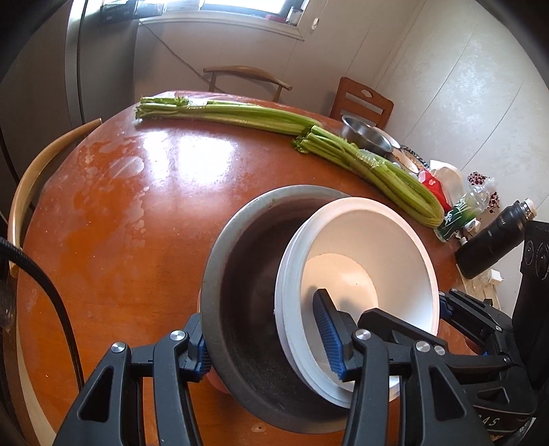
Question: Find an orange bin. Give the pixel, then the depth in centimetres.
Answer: I don't see any orange bin in this image.

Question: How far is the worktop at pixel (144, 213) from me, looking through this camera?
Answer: I'd say 22.7 centimeters.

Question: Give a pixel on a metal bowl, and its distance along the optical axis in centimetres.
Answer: (247, 285), 11.1 centimeters

